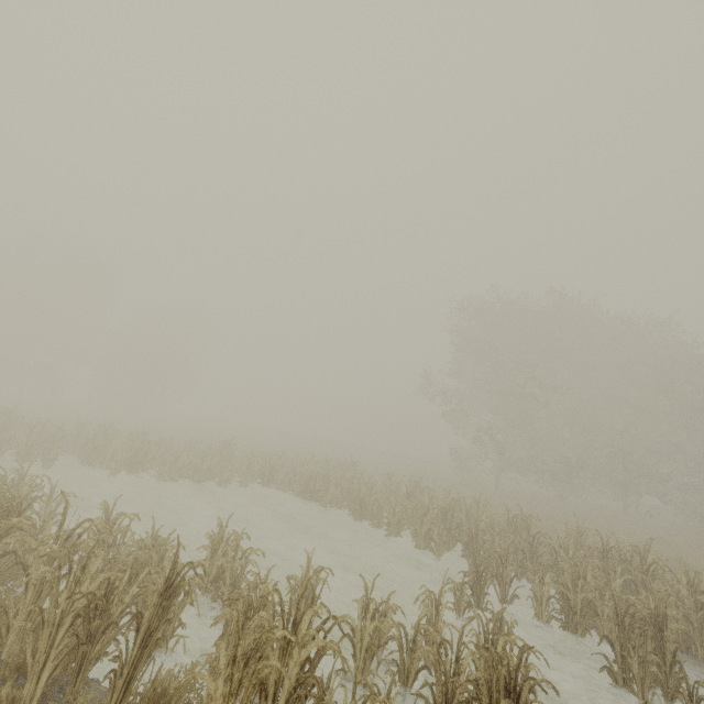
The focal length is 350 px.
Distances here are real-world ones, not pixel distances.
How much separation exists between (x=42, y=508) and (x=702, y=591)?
16.7 m

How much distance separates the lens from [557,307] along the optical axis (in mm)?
28250

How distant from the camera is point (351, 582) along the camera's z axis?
10.3m

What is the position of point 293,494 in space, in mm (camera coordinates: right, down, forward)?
(-3179, 7695, 19016)

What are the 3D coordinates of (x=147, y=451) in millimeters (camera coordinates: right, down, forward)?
(-9782, 4772, 16875)

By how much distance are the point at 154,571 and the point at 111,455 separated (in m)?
13.2

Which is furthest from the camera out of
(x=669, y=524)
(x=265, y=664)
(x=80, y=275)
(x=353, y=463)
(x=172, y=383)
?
(x=172, y=383)

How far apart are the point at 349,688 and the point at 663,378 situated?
2997 cm

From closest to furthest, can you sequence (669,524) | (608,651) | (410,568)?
(608,651)
(410,568)
(669,524)

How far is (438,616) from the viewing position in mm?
6430

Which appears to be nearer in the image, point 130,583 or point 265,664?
point 265,664

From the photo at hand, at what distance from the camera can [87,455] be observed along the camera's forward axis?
1638cm

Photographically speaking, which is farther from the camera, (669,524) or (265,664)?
(669,524)

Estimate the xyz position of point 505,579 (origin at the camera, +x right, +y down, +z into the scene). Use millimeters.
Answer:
(4012, 5939, 9203)

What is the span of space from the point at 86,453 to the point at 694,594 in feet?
72.0

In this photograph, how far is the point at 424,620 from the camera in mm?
8727

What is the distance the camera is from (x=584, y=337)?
29391 millimetres

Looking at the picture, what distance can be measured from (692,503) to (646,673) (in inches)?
1056
